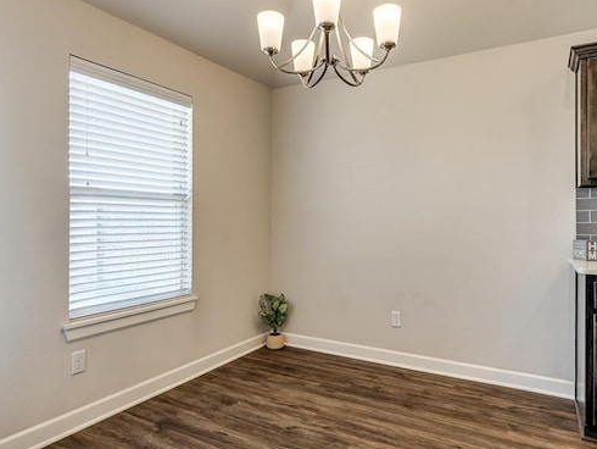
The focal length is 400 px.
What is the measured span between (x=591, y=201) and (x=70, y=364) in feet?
11.4

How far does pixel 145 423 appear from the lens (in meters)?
2.55

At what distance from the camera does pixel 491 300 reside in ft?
9.91

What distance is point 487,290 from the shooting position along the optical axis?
3.03m

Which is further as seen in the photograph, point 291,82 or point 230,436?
point 291,82

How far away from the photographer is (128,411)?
8.90ft

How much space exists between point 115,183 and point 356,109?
207cm

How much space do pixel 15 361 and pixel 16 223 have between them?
73 centimetres

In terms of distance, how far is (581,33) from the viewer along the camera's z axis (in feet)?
8.69

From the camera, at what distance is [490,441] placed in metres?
2.25

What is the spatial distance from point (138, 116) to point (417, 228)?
228 centimetres

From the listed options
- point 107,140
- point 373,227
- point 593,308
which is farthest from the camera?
point 373,227

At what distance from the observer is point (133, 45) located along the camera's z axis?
2753 mm

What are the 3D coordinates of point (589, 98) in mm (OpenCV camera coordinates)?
(1767, -768, 2357)

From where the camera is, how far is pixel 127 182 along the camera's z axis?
2765 millimetres

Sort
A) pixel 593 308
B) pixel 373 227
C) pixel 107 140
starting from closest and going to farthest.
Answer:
pixel 593 308, pixel 107 140, pixel 373 227

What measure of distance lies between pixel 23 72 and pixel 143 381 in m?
2.05

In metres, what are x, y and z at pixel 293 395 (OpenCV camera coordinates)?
(-0.03, 1.20, 2.89)

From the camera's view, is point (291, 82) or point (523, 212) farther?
point (291, 82)

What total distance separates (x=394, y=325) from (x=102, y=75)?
2859mm

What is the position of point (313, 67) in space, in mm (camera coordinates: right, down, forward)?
(74, -742, 1889)

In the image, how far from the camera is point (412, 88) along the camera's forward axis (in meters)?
3.29
